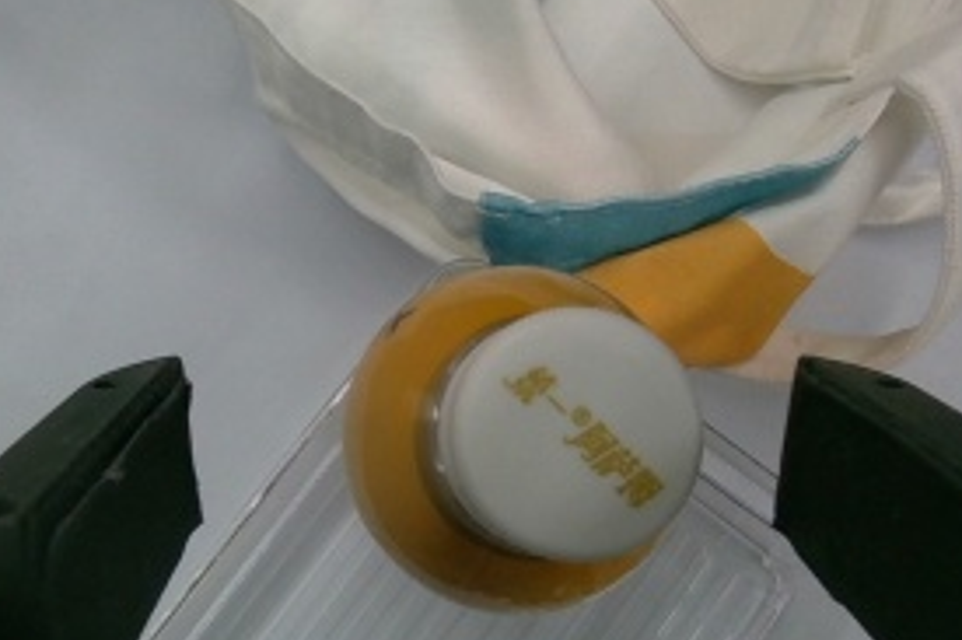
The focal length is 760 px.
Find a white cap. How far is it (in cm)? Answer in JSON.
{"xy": [568, 421], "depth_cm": 8.8}
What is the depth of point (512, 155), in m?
0.20
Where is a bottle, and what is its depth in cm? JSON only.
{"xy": [522, 421], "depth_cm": 8.8}
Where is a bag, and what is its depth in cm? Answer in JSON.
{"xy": [631, 106], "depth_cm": 27.2}
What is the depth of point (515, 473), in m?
0.09
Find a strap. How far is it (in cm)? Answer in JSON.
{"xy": [946, 85], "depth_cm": 16.9}
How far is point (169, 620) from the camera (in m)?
0.24
